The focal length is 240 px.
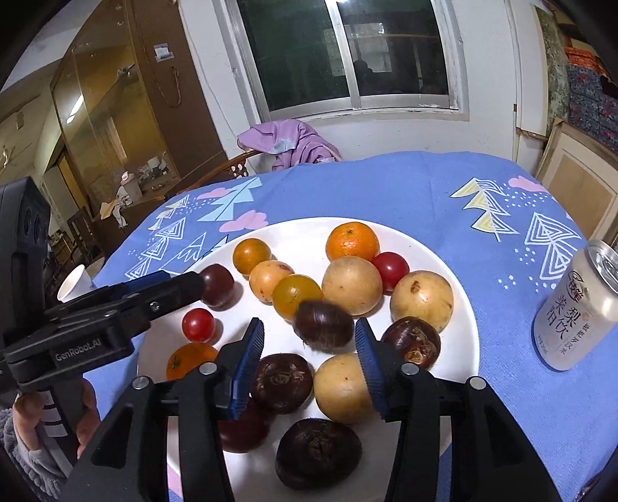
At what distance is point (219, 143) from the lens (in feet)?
4.05

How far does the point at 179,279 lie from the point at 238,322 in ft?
0.29

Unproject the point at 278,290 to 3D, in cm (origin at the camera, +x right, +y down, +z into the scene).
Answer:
(-2.4, 2.0, 17.8)

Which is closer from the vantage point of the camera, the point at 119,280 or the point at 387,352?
the point at 387,352

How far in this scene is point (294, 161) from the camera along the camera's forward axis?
92.1cm

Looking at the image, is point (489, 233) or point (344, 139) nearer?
point (489, 233)

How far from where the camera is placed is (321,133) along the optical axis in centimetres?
111.3

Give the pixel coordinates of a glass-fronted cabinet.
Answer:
[116, 116]

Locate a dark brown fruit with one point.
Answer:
(323, 326)

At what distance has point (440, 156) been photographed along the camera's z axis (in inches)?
14.53

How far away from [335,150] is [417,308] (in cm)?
91.3

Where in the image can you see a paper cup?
[73,284]

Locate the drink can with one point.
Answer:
[571, 309]

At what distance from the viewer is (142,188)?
1.13 metres

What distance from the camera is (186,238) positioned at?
1.193ft

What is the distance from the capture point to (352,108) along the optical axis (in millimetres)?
1077

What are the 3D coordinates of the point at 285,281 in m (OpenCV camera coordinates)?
(-0.019, 0.014, 0.178)

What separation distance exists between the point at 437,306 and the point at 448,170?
1.008 ft

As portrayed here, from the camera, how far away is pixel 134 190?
3.286ft

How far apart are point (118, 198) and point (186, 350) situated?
1468mm

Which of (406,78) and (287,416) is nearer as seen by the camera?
(287,416)
